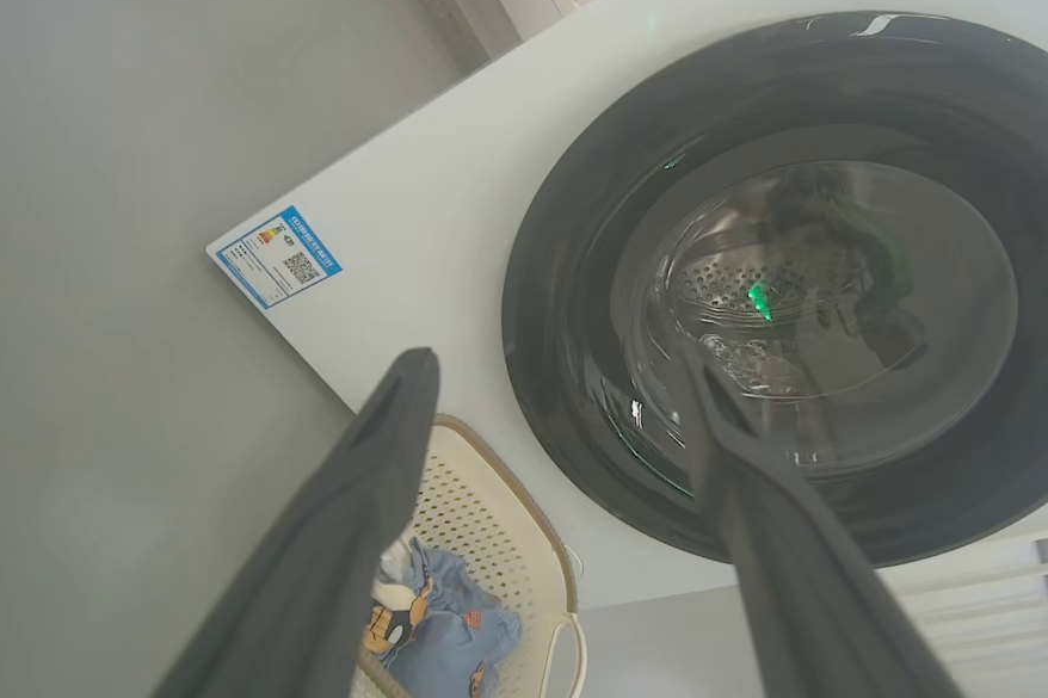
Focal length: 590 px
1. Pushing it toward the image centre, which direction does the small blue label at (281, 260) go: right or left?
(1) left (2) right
(2) right
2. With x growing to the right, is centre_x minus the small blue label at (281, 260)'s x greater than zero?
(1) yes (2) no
(1) yes
